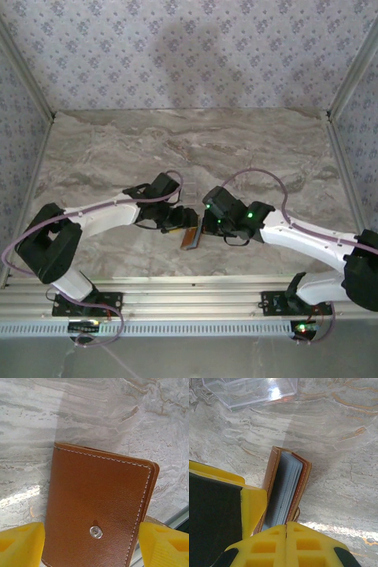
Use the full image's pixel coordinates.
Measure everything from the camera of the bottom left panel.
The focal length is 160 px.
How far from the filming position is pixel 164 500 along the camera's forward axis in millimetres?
256

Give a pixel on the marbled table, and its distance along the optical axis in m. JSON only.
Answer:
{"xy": [9, 437], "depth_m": 0.099}

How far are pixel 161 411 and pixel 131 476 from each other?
12.9 centimetres

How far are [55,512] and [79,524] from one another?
2.1 centimetres

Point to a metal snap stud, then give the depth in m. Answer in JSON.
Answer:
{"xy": [96, 532], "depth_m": 0.108}

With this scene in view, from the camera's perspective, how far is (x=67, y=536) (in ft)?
0.386

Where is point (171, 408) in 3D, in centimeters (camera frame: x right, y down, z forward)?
(9.4, -7.9, 19.1)

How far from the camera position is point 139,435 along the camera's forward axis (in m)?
0.172

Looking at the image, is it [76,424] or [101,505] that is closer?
[101,505]

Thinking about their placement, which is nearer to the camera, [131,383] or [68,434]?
[68,434]

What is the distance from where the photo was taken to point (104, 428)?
14.1 centimetres

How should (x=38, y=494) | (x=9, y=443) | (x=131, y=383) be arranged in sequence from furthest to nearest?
1. (x=131, y=383)
2. (x=38, y=494)
3. (x=9, y=443)

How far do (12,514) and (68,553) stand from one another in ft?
0.175

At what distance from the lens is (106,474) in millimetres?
98

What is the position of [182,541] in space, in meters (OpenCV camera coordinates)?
(0.040, 0.032, 0.071)

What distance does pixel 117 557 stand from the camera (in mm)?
106

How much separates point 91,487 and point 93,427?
0.058 m

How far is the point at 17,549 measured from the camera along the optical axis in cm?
6.2

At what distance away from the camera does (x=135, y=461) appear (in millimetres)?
91
